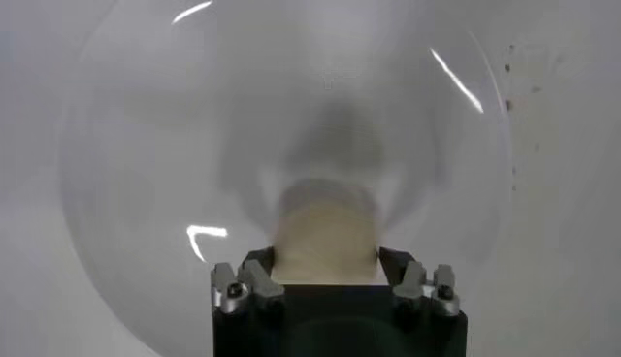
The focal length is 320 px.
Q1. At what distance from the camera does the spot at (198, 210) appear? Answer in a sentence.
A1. The distance from the camera to the spot at (198, 210) is 9.3 inches.

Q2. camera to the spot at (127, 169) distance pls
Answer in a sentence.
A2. Measured from the camera, the spot at (127, 169) is 8.9 inches away.

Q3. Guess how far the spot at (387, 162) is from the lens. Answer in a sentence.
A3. In camera coordinates, the spot at (387, 162) has a depth of 9.9 inches.

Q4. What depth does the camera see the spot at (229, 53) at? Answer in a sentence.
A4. Measured from the camera, the spot at (229, 53) is 9.1 inches away.

